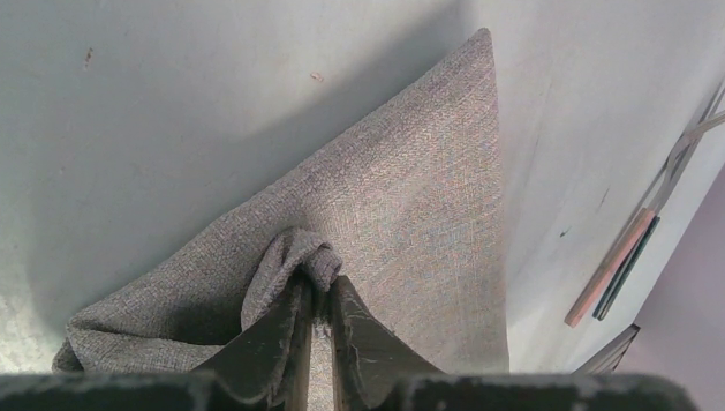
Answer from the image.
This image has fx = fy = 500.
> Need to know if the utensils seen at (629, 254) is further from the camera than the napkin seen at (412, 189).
yes
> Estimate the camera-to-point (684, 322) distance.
About 0.681 m from the camera.
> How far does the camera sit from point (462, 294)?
About 0.238 m.
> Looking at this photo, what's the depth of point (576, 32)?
I'd estimate 0.221 m.
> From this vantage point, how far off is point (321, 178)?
I'd estimate 0.144 m.
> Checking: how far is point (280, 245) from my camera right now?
0.138 m.
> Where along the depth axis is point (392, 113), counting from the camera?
Roughly 0.150 m.
